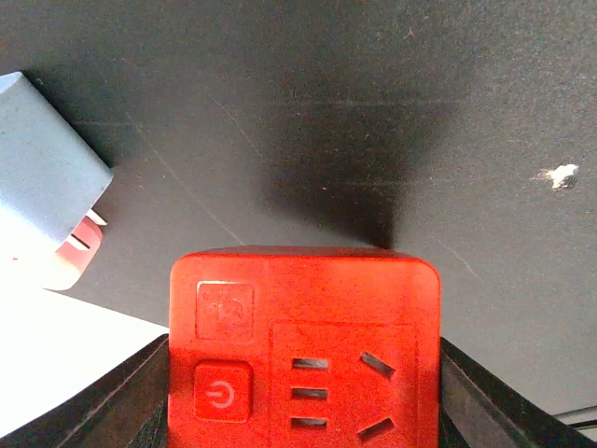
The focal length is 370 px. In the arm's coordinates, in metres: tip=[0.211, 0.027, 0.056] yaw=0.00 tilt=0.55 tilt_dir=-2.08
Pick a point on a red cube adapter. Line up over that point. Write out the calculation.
Red cube adapter: at (303, 345)
Where the gripper would land: (345, 211)
Offset right in the image ~ 0.002 m
Offset up in the image ~ 0.019 m (as if seen from straight overhead; perspective puts the point's pixel below the landing spot)
Image right, in the arm's axes = (cos(yaw), sin(yaw)) = (cos(0.00), sin(0.00)) = (1.000, 0.000)
Image up, in the arm's axes = (-sin(yaw), cos(yaw)) = (0.000, 1.000)
Move = offset right * image right + offset up * image up = 0.002 * (1.000, 0.000) + 0.019 * (0.000, 1.000) = (0.002, 0.019) m
Target = tip + move = (0.211, 0.027) + (0.002, 0.019) = (0.213, 0.046) m
Length of the move = sqrt(0.002**2 + 0.019**2) = 0.019 m
Lined up to begin with (within 0.02 m)? 0.019 < 0.02, so yes
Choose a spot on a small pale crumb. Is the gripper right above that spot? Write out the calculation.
Small pale crumb: at (562, 176)
Where the gripper would land: (345, 211)
Offset right in the image ~ 0.053 m
Offset up in the image ~ 0.031 m
Image right, in the arm's axes = (cos(yaw), sin(yaw)) = (cos(0.00), sin(0.00)) = (1.000, 0.000)
Image up, in the arm's axes = (-sin(yaw), cos(yaw)) = (0.000, 1.000)
Move = offset right * image right + offset up * image up = 0.053 * (1.000, 0.000) + 0.031 * (0.000, 1.000) = (0.053, 0.031) m
Target = tip + move = (0.211, 0.027) + (0.053, 0.031) = (0.264, 0.058) m
Length of the move = sqrt(0.053**2 + 0.031**2) = 0.061 m
Lined up (within 0.02 m)? 0.061 >= 0.02, so no
